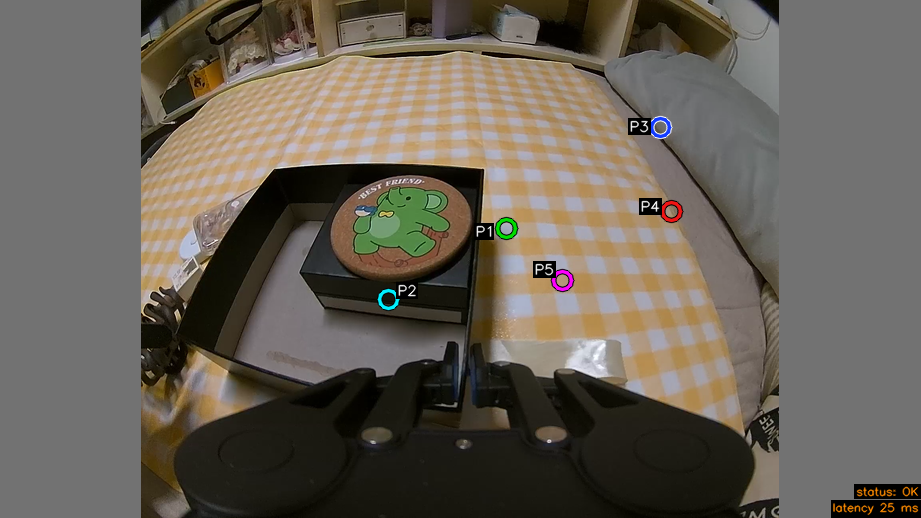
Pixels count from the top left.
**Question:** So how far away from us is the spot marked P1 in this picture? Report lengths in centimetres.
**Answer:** 27.1

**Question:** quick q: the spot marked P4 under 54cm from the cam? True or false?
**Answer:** true

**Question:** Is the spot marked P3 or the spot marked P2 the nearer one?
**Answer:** spot marked P2

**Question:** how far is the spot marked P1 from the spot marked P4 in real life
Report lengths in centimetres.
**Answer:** 22.7

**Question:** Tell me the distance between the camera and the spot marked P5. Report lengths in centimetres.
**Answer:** 24.0

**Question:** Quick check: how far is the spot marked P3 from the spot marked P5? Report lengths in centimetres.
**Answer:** 39.2

